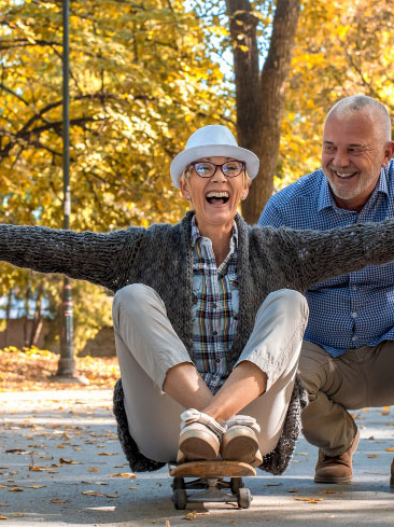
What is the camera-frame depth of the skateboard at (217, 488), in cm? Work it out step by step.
Edge pixels: (169, 474), (256, 472)
True span across the view ≈ 37.2 cm
Span in pixels = √((256 - 169)² + (474 - 472)²) = 87 px
Focal length ≈ 1220 px
Depth = focal length · true span / span in pixels = 1220 · 37.2 / 87 = 521.7 cm
